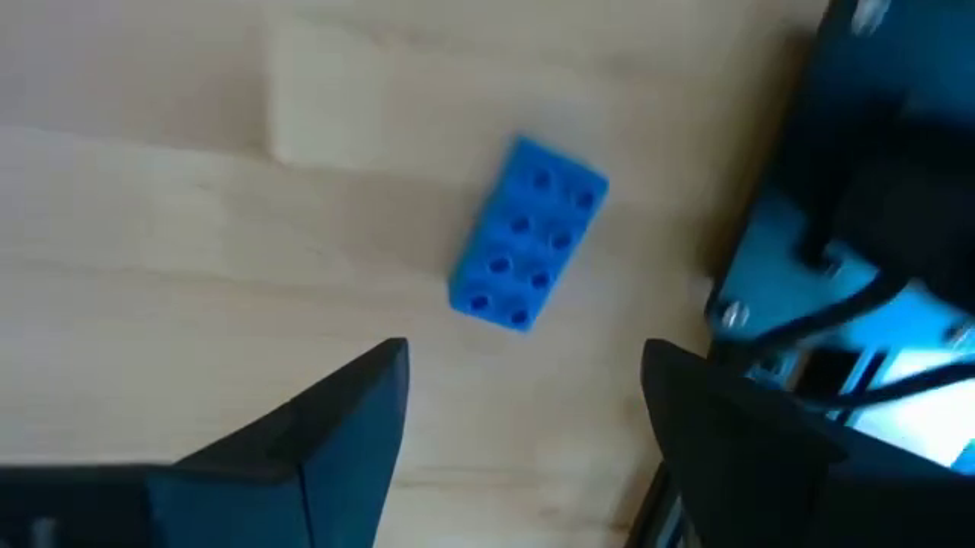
Prompt: How wide must the gripper open to fit around the blue block at <527, 233>?
Response: 39 millimeters

Prompt: Compute the real length of the blue block at <527, 233>.
Response: 68 millimeters

Prompt: Quick one: depth of the blue block at <527, 233>?
Response: 184 millimeters

